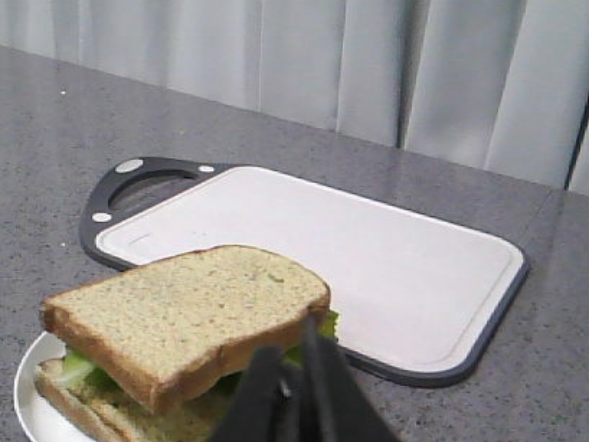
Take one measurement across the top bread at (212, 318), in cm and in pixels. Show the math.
Actual span ≈ 13.8 cm
Endpoints: (92, 359), (323, 281)
Apparent span = √((323 - 92)² + (359 - 281)²) = 244 px
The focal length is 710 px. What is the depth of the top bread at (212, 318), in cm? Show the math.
Distance from the camera = focal length · actual span / apparent span = 710 · 13.8 / 244 = 40.2 cm
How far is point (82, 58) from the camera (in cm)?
106.5
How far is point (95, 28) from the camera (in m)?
1.03
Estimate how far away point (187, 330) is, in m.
0.36
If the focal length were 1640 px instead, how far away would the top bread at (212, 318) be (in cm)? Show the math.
Distance from the camera = focal length · actual span / apparent span = 1640 · 13.8 / 244 = 92.8 cm
